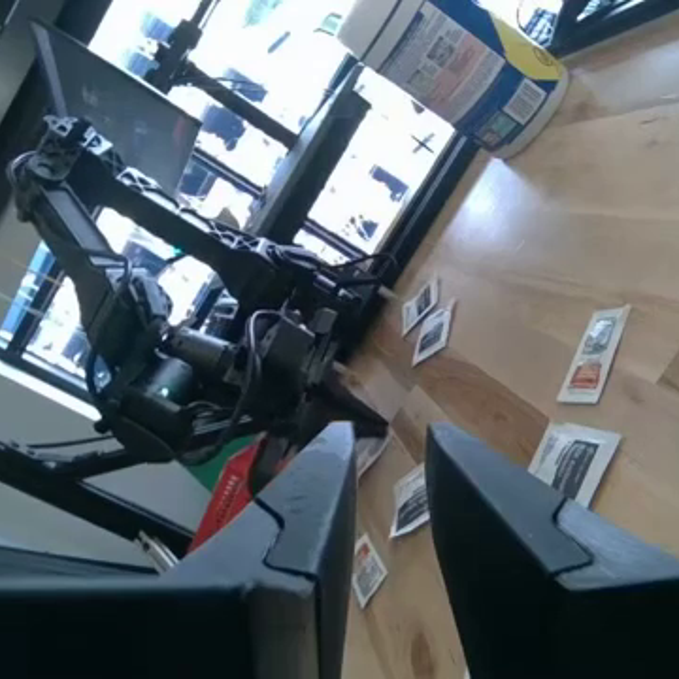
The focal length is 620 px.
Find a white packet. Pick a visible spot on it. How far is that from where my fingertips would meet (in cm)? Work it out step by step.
Where the fingertips would meet: pixel (399, 447), depth ≈ 10.9 cm
White packet: pixel (585, 378), depth ≈ 34.4 cm
Forward = object depth - fingertip depth = 34.4 - 10.9 = 23.5 cm
Right of the fingertips ≈ 12.7 cm
Down from the fingertips ≈ 0.1 cm
Straight-line distance = √(forward² + right² + down²) = √(23.5² + 12.7² + 0.1²) = 26.7 cm
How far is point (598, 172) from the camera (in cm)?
44.9
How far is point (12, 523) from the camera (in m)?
2.378
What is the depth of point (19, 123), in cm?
243.9
